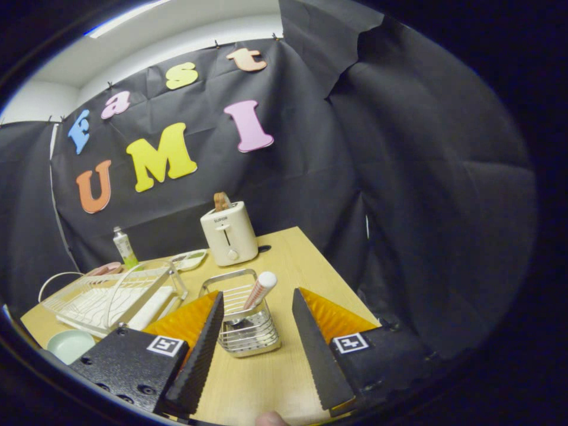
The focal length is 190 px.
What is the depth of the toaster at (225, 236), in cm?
50.7
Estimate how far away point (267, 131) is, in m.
0.763
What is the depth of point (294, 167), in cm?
79.2
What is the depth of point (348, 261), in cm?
85.6
